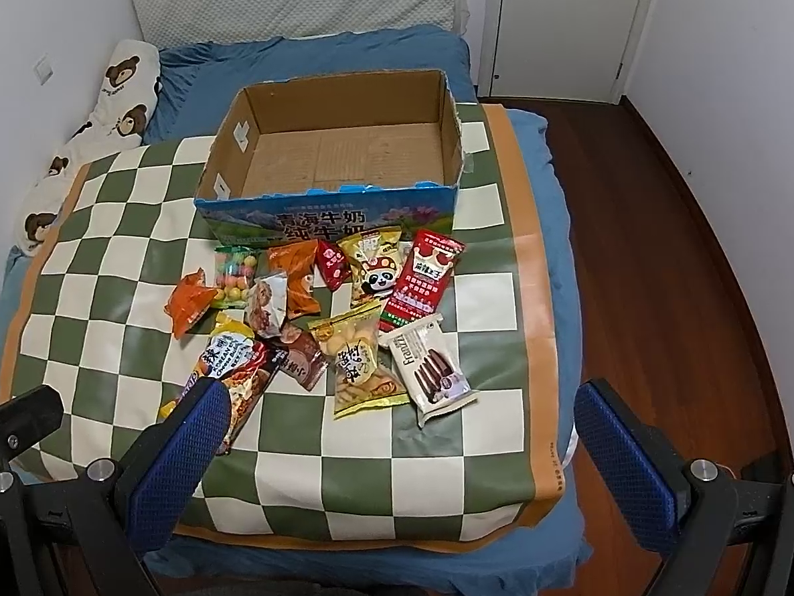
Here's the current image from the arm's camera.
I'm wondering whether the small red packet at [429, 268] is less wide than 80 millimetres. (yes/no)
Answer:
yes
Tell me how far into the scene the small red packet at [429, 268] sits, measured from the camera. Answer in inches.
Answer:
18.4 inches
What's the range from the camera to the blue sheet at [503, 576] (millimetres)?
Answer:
514 millimetres
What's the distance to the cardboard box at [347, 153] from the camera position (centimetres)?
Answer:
62.8 centimetres
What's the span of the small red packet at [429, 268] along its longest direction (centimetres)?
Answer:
11.0 centimetres
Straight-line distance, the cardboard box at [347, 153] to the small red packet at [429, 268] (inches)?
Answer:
10.4 inches
